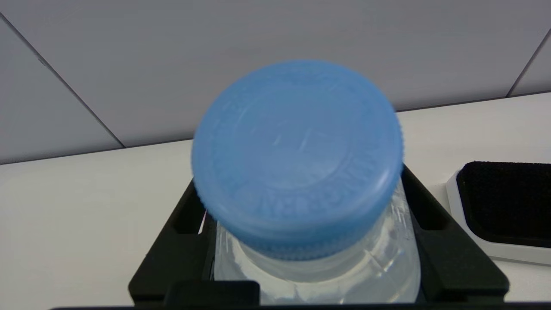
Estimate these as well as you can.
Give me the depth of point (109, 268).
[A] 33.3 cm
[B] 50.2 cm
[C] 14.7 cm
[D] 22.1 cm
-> [D] 22.1 cm
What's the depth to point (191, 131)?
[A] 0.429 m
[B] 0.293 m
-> [B] 0.293 m
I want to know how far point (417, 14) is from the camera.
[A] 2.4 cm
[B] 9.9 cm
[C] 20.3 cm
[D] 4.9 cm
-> [C] 20.3 cm
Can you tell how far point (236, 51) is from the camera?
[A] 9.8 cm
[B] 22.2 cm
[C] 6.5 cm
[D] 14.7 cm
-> [B] 22.2 cm
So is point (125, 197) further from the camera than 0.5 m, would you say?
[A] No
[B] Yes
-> [A] No
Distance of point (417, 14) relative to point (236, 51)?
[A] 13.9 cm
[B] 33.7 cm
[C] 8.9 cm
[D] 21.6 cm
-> [A] 13.9 cm
